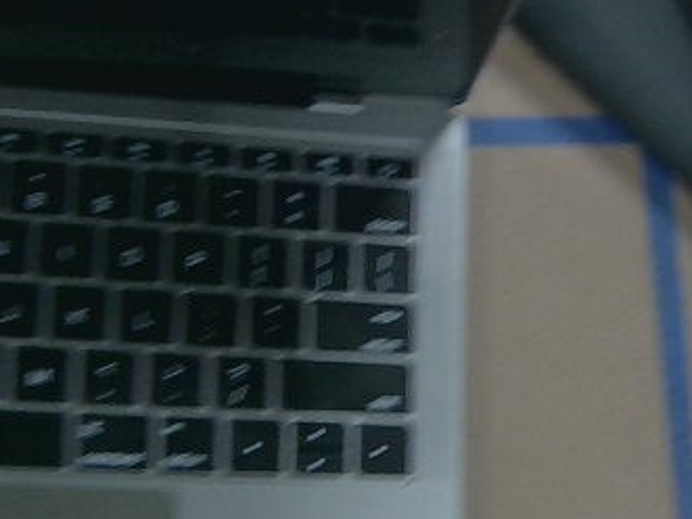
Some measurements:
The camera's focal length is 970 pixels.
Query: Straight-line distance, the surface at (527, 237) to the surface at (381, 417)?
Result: 8cm.
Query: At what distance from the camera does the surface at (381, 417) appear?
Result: 30cm.
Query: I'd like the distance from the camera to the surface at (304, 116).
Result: 31cm.
